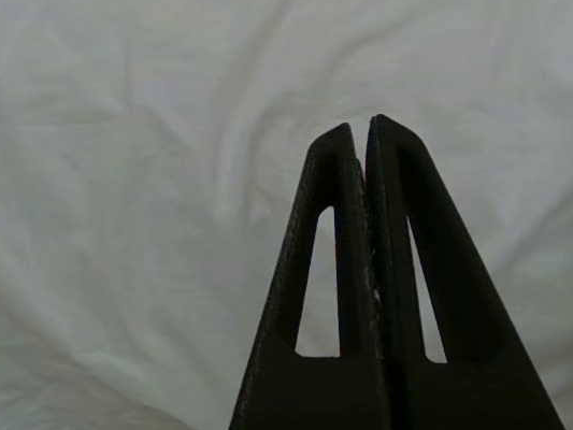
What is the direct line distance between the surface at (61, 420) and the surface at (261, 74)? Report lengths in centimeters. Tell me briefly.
It comes to 34.1 centimetres.
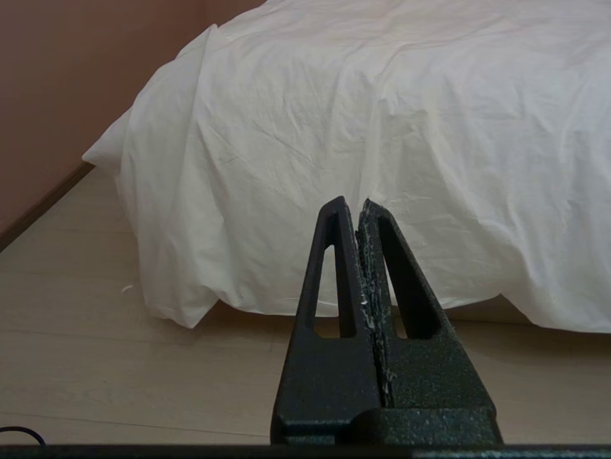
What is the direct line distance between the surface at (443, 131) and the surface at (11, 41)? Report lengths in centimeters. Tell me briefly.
It comes to 130.7 centimetres.
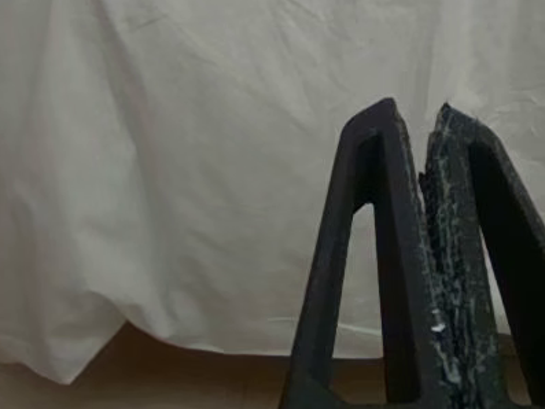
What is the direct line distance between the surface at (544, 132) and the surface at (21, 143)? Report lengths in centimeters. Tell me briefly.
It comes to 42.1 centimetres.
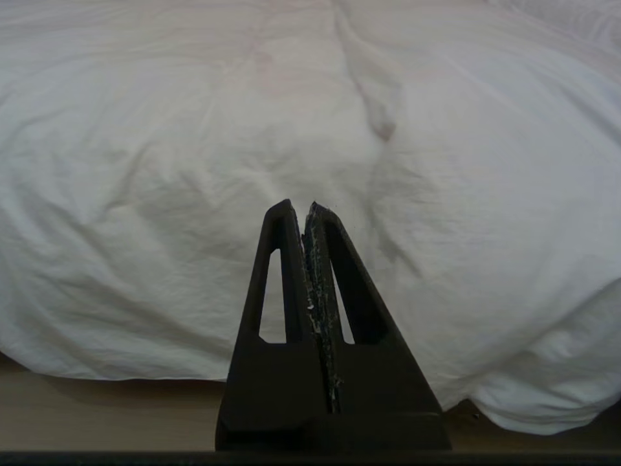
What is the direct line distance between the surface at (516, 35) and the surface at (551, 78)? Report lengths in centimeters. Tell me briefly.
It comes to 15.6 centimetres.
